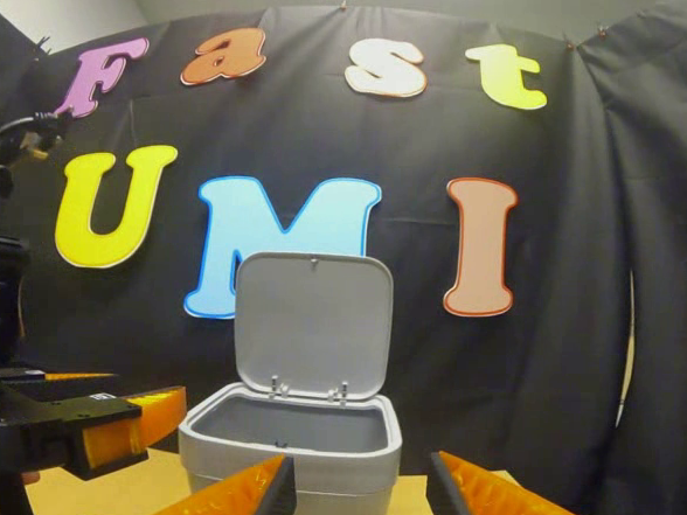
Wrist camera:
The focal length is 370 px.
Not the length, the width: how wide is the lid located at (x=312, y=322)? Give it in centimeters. Best guess: 19.4 cm.
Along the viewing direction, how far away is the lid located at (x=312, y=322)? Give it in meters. I'd say 0.448 m.
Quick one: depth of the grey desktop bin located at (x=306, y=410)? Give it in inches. 18.1 in from the camera.
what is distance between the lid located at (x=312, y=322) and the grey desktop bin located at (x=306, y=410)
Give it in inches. Estimated: 5.2 in.
